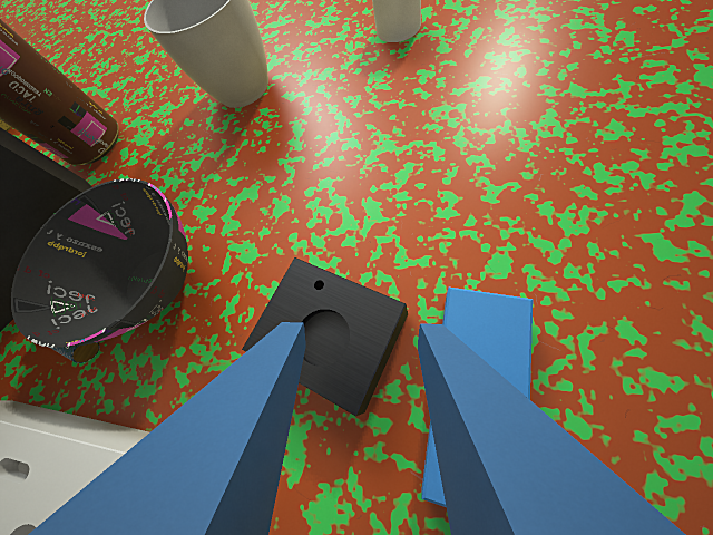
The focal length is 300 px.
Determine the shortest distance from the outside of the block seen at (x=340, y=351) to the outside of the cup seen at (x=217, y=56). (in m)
0.149

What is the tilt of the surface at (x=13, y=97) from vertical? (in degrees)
0

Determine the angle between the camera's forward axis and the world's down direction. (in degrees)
25

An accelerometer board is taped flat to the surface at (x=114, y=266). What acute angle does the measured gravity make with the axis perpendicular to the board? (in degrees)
49

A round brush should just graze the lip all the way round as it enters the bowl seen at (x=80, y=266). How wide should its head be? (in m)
0.090

